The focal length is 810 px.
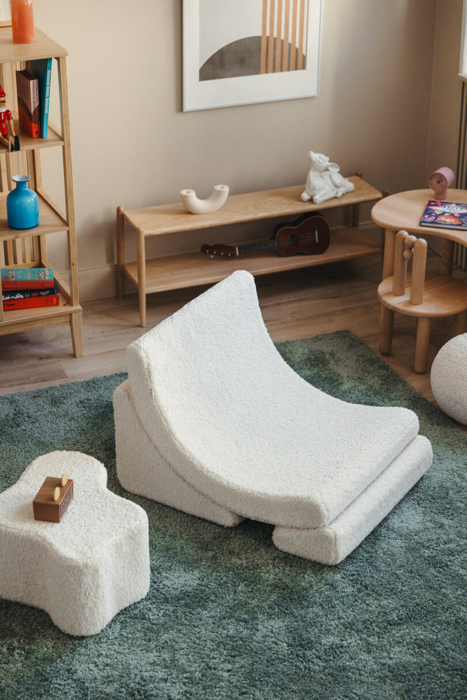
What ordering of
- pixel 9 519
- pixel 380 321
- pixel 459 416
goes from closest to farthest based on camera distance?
pixel 9 519 → pixel 459 416 → pixel 380 321

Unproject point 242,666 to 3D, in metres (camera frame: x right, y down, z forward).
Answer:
(0.02, 0.78, 2.00)

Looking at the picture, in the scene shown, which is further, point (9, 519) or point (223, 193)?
point (223, 193)

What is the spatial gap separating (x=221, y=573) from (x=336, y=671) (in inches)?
17.7

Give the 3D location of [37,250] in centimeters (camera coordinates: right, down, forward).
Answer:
(-88, -45, 362)

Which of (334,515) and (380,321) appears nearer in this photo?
(334,515)

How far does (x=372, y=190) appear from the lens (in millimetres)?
3941

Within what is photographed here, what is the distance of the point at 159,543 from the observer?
7.91 ft

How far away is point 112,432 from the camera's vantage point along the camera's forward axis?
292 centimetres

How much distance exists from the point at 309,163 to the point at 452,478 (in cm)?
200

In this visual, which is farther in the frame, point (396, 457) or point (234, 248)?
point (234, 248)

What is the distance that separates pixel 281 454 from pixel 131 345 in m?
0.58

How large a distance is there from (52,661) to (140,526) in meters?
0.39

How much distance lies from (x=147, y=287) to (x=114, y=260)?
13.6 inches

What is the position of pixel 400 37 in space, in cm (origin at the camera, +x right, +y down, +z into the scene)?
(83, -156, 401)

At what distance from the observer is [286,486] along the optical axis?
2338 mm

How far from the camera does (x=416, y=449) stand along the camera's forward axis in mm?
2611

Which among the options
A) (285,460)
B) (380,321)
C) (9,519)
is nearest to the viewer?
(9,519)

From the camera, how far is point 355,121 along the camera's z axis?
162 inches

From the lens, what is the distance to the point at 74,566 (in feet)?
6.44

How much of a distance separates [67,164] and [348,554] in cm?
179

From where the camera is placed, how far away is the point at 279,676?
1.97 meters

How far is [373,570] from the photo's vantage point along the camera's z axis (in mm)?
2301
